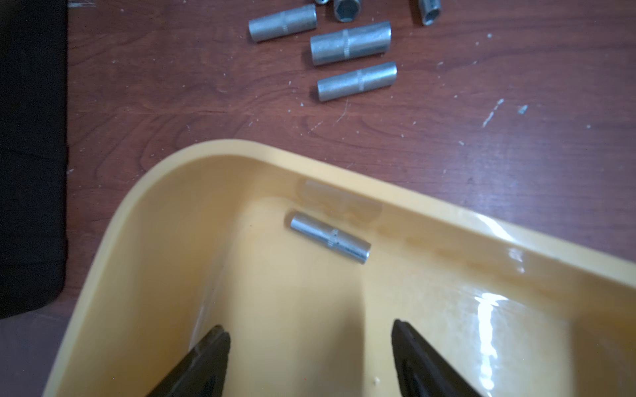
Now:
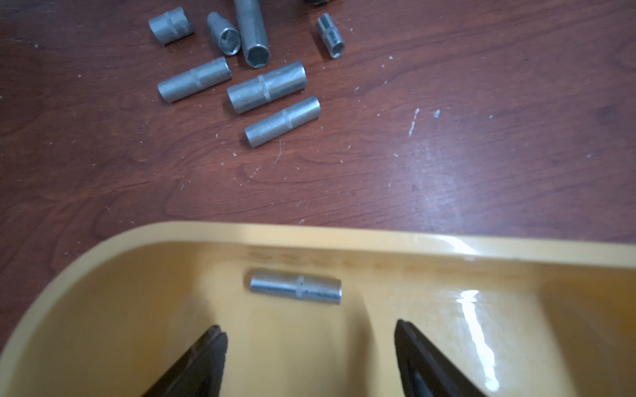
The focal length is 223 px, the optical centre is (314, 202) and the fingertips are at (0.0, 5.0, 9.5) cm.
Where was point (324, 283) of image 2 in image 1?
[355, 241]
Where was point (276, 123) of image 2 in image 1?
[348, 81]
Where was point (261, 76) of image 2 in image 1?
[346, 31]
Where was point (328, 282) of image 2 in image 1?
[359, 241]
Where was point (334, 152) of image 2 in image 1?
[397, 125]
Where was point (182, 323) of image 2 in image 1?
[227, 239]
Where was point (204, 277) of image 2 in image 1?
[253, 205]
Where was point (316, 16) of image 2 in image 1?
out of view
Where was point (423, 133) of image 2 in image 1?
[499, 127]
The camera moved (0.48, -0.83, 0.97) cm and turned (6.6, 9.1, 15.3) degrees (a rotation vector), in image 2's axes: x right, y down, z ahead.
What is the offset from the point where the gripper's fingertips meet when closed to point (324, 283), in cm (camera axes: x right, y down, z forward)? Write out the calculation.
In image 1: (355, 241)
Lens distortion: small, but non-square pixels can throw off triangulation
Depth by eye ~ 11.7 cm
Right of the camera ~ 0.5 cm
Down from the camera ~ 4.0 cm
Offset = (right, down, depth) - fingertips = (0.5, 4.0, 11.7) - (0.0, 5.0, 9.5) = (0.5, -1.0, 2.2) cm
Between the fingers? no
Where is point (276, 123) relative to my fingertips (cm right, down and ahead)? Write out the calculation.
In image 1: (348, 81)
Lens distortion: small, but non-square pixels can throw off triangulation
Depth by eye ~ 13.4 cm
Right of the camera ~ -2.3 cm
Down from the camera ~ -4.5 cm
Offset = (right, down, depth) - fingertips = (-2.3, -4.5, 13.4) - (0.0, 5.0, 9.5) = (-2.3, -9.5, 3.9) cm
Between the fingers? no
